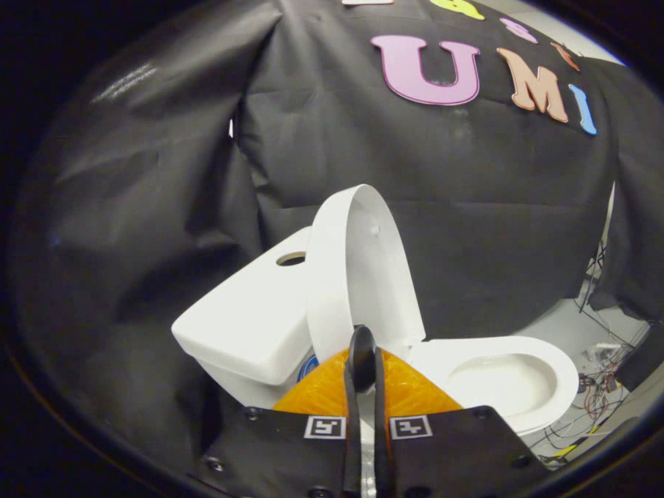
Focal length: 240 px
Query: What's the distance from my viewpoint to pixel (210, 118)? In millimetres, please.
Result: 365
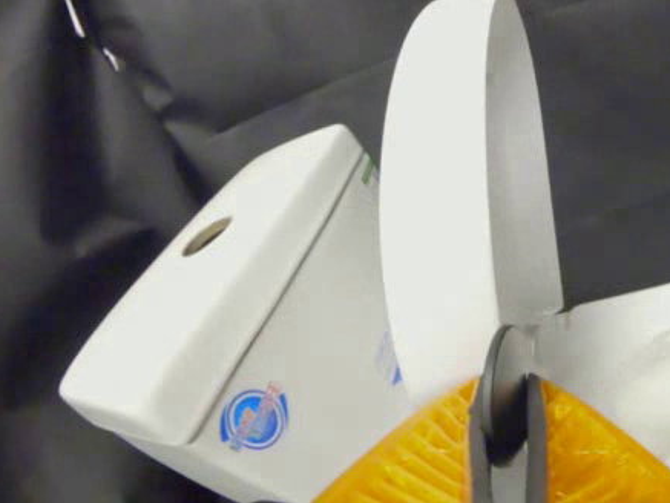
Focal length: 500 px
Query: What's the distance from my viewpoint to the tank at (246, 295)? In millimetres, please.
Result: 286
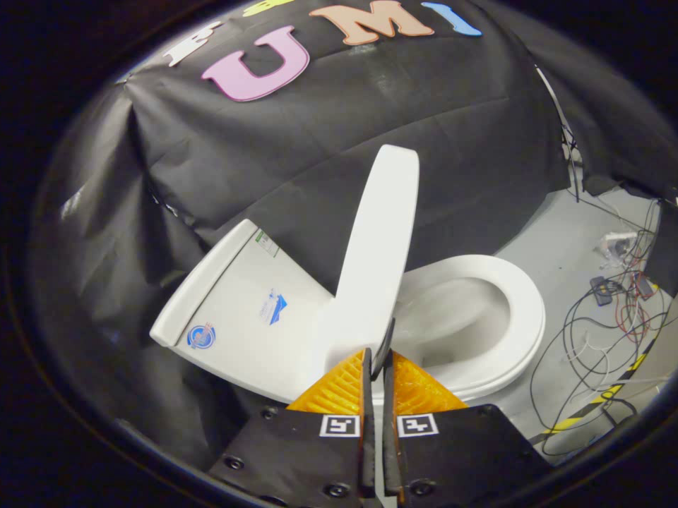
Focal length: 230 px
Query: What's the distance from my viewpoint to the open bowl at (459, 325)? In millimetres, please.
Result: 443
